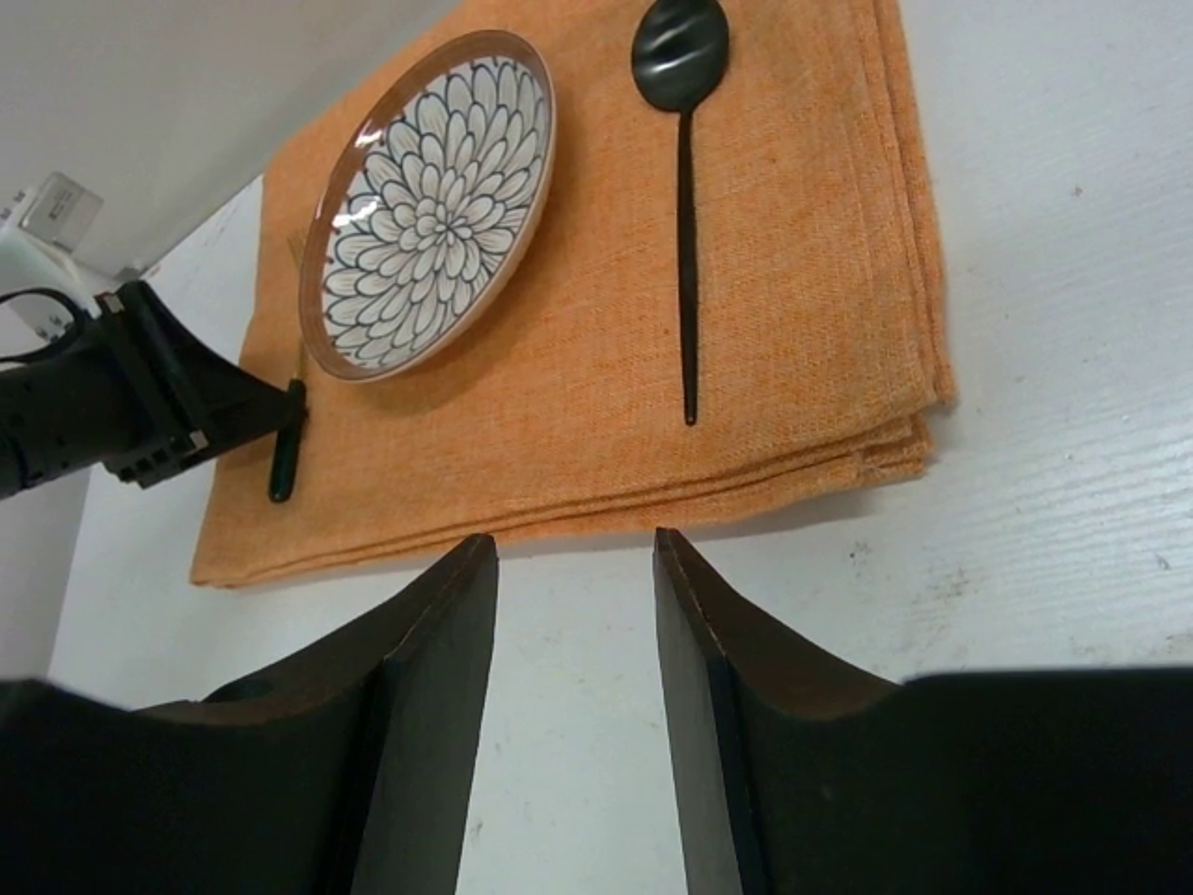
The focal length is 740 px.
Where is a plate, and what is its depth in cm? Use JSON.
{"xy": [433, 196], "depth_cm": 43.4}
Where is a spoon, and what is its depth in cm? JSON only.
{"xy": [686, 224], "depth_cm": 31.0}
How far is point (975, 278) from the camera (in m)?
0.246
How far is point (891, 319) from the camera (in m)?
0.228
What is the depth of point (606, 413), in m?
0.309
